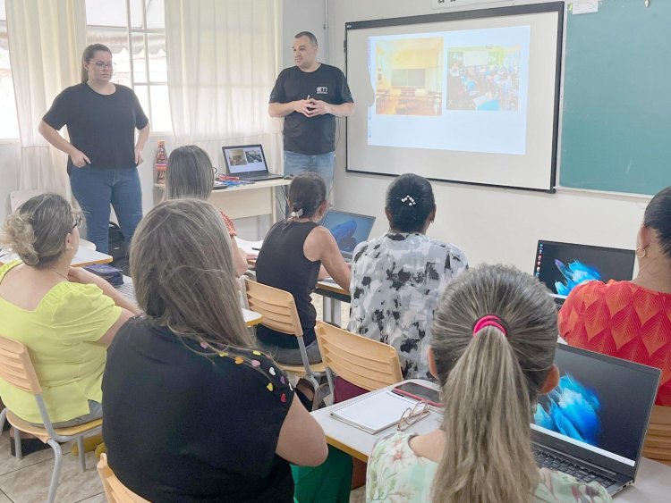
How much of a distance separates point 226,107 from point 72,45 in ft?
4.55

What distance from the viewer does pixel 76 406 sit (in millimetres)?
2412

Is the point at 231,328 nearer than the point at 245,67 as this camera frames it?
Yes

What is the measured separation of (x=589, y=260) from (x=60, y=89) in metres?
3.87

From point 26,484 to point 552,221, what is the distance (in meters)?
3.76

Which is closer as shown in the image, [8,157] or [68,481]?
[68,481]

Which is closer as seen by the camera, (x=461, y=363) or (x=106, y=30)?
(x=461, y=363)

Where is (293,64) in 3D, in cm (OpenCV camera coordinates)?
(-37, -166, 639)

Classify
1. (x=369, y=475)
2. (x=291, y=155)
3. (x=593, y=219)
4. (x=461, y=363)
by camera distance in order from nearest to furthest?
(x=461, y=363)
(x=369, y=475)
(x=593, y=219)
(x=291, y=155)

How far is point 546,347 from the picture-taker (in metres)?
1.14

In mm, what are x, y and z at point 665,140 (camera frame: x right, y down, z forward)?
(1999, -673, 4352)

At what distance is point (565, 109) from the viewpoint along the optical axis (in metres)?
4.86

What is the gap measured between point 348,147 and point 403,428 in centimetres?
500

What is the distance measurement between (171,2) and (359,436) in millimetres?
4657

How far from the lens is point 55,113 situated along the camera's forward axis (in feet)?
15.1

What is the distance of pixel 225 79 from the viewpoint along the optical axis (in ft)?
19.4

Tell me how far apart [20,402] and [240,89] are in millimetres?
4084

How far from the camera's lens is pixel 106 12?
5246 millimetres

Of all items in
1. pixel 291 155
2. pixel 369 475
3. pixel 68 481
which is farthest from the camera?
pixel 291 155

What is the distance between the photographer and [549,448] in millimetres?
1577

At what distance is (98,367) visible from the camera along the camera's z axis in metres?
2.44

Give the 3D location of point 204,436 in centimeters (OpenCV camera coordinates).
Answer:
(-25, 35, 137)

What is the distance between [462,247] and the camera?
18.9ft
